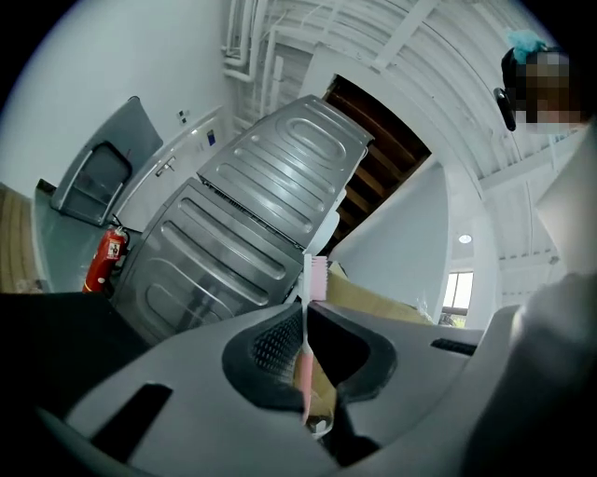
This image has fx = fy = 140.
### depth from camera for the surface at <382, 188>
1.525 m

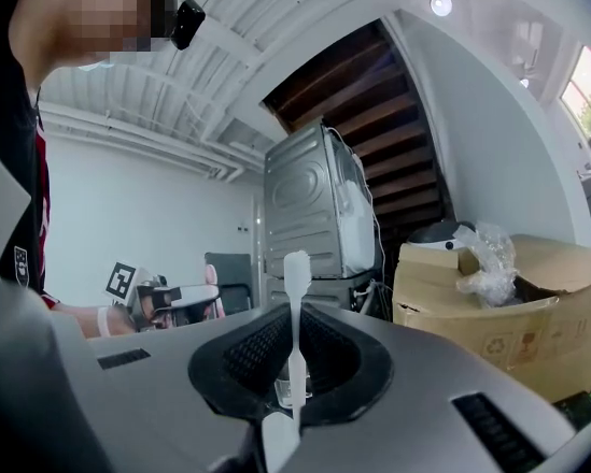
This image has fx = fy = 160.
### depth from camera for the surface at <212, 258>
1.870 m

